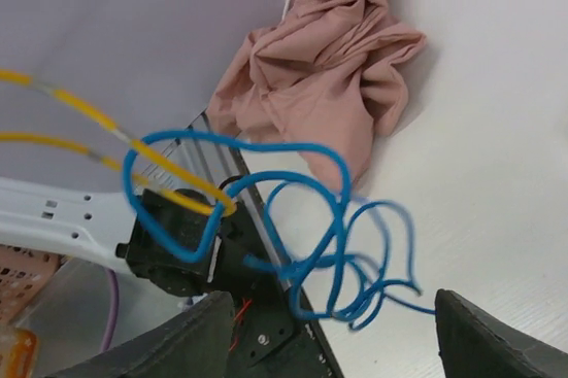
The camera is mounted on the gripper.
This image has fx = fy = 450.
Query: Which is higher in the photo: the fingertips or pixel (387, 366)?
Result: The fingertips
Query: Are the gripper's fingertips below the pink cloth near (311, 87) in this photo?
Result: Yes
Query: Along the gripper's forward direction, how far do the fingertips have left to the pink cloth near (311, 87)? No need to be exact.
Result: 37 centimetres
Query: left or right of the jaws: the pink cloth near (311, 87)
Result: Left
